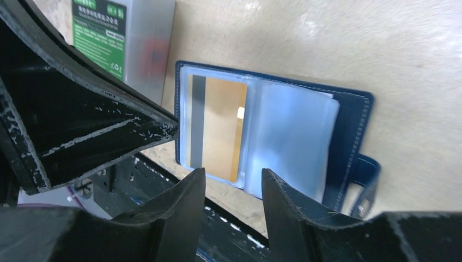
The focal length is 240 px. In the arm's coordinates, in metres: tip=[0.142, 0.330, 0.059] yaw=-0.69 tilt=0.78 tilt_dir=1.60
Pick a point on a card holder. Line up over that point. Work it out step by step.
Card holder: at (352, 168)
Going straight down, the gripper lands at: (262, 157)
Offset right in the image ≈ 0.062 m
Offset up in the image ≈ 0.002 m
Image right, in the arm's axes = (cos(yaw), sin(yaw)) = (cos(-0.69), sin(-0.69)) = (0.771, -0.637)
Image up, in the arm's axes = (-sin(yaw), cos(yaw)) = (0.637, 0.771)
Move = offset right · image right + offset up · image up = 0.062 · (0.771, -0.637) + 0.002 · (0.637, 0.771) = (0.049, -0.038) m
Goal = tip + move = (0.142, 0.330) + (0.049, -0.038) = (0.191, 0.292) m
Distance to move = √(0.049² + (-0.038)²) = 0.062 m
Lined up before moving (within 0.02 m)? 0.062 ≥ 0.02, so no
